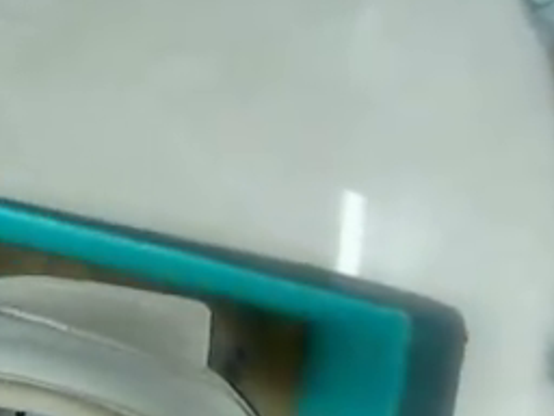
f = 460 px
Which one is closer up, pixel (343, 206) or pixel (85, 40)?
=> The nearer one is pixel (85, 40).
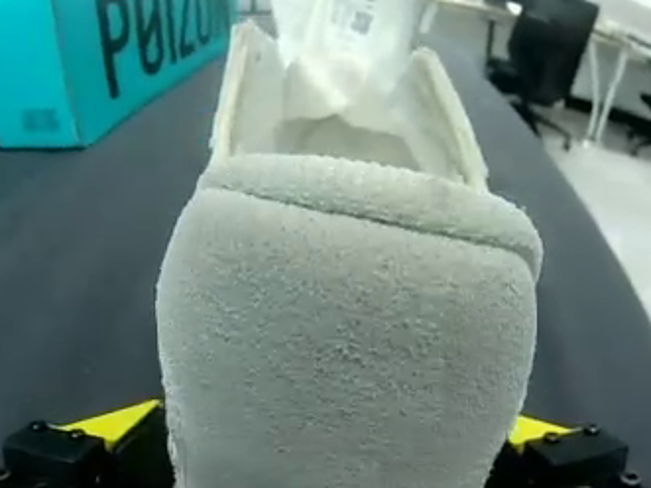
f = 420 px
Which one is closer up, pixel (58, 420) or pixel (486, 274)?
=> The nearer one is pixel (486, 274).
